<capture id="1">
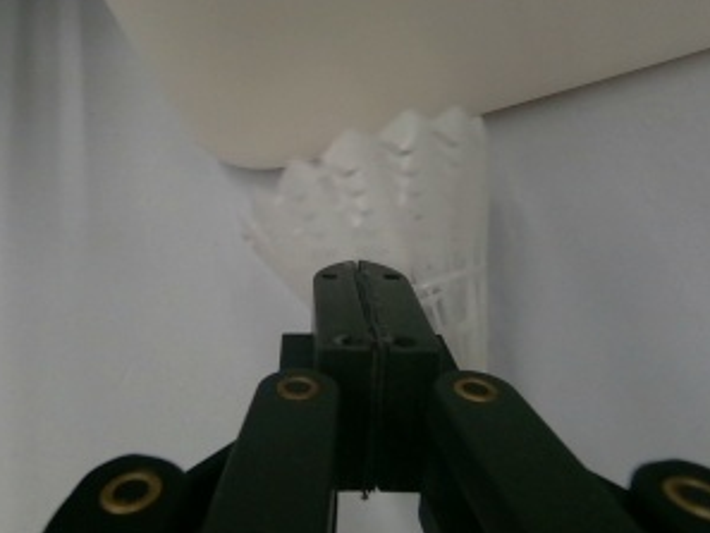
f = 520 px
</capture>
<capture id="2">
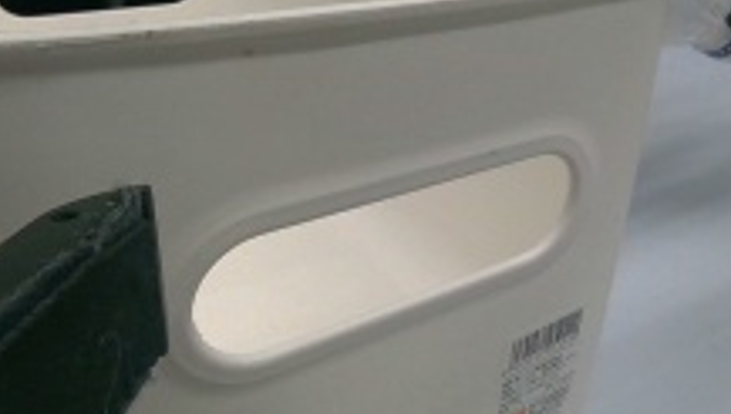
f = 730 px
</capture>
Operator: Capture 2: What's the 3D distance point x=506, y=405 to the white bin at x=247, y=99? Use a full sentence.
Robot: The distance separating point x=506, y=405 and the white bin at x=247, y=99 is roughly 12.4 centimeters.
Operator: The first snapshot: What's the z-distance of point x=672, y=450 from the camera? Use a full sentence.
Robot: Relative to the camera, point x=672, y=450 sits at a depth of 13.3 centimeters.
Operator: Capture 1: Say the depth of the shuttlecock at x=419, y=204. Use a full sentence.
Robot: From the lens, the shuttlecock at x=419, y=204 is about 12.8 centimeters away.
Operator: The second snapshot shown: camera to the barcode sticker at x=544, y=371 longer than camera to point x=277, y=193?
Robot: Yes
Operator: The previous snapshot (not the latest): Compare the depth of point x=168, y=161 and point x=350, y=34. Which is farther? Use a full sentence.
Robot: Between point x=168, y=161 and point x=350, y=34, the one lying at greater depth is point x=168, y=161.
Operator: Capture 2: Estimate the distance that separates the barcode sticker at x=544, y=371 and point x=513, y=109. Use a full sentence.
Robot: Measured in 3D, the distance from the barcode sticker at x=544, y=371 to point x=513, y=109 is 8.8 centimeters.
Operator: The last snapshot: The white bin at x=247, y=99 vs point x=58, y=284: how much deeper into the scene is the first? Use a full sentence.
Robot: The camera's distance to the white bin at x=247, y=99 is greater than its distance to point x=58, y=284 by 4.9 centimeters.
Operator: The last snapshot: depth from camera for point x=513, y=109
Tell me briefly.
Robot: Point x=513, y=109 is at a depth of 15.3 centimeters.
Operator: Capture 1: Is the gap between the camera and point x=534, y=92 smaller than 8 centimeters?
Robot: No
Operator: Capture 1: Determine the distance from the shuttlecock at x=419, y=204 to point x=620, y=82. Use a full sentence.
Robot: The distance separating the shuttlecock at x=419, y=204 and point x=620, y=82 is roughly 10.7 centimeters.
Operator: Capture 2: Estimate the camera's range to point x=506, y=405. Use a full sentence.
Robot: The distance from the camera to point x=506, y=405 comes out to 20.3 centimeters.
